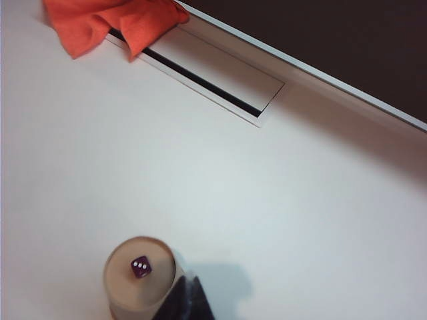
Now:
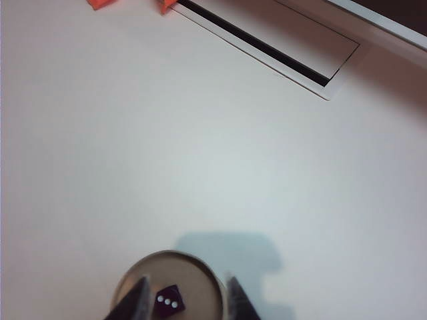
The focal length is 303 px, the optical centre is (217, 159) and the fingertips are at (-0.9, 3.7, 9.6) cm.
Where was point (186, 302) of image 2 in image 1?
[152, 266]
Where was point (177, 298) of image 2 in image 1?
[146, 263]
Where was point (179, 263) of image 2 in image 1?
[148, 243]
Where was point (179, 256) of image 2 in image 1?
[148, 239]
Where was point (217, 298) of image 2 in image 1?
[172, 264]
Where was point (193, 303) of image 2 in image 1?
[157, 267]
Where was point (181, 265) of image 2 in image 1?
[149, 244]
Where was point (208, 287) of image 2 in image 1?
[166, 257]
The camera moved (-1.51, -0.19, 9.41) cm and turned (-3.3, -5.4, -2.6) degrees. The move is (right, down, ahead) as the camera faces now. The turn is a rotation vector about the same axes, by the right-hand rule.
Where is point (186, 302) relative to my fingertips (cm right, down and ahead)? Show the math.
Same point in image 1: (152, 266)
Lens distortion: small
Without the rotation = (152, 266) rotated by (3.3, 5.4, 2.6) degrees = (178, 243)
Parallax in y = 243 − 302 = -59 px
Pixels from centre = 243 − 159 = 84 px
Depth = (focal length × move down − pixels from centre × move ahead) / parallax = (303 × (-0.19) − 84 × 9.41) / (-59) = (-57.57 − 790.44) / (-59) = -848.01 / (-59) = 14.4 cm
Right of the camera = (x − centre x) × depth / focal length = (186 − 217) × 14.4 / 303 = -1.5 cm
Down from the camera = (y − centre y) × depth / focal length = (302 − 159) × 14.4 / 303 = 6.8 cm
From the fingertips = (right, down, depth) − fingertips = (-1.5, 6.8, 14.4) − (-0.9, 3.7, 9.6) = (-0.6, 3.1, 4.8) cm
Between the fingers? no
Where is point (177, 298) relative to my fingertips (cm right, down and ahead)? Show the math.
Same point in image 1: (146, 263)
Lens distortion: small
Without the rotation = (146, 263) rotated by (3.3, 5.4, 2.6) degrees = (172, 240)
Parallax in y = 240 − 298 = -58 px
Pixels from centre = 240 − 159 = 81 px
Depth = (focal length × move down − pixels from centre × move ahead) / parallax = (303 × (-0.19) − 81 × 9.41) / (-58) = (-57.57 − 762.21) / (-58) = -819.78 / (-58) = 14.1 cm
Right of the camera = (x − centre x) × depth / focal length = (177 − 217) × 14.1 / 303 = -1.9 cm
Down from the camera = (y − centre y) × depth / focal length = (298 − 159) × 14.1 / 303 = 6.5 cm
From the fingertips = (right, down, depth) − fingertips = (-1.9, 6.5, 14.1) − (-0.9, 3.7, 9.6) = (-1.0, 2.8, 4.5) cm
Between the fingers? no
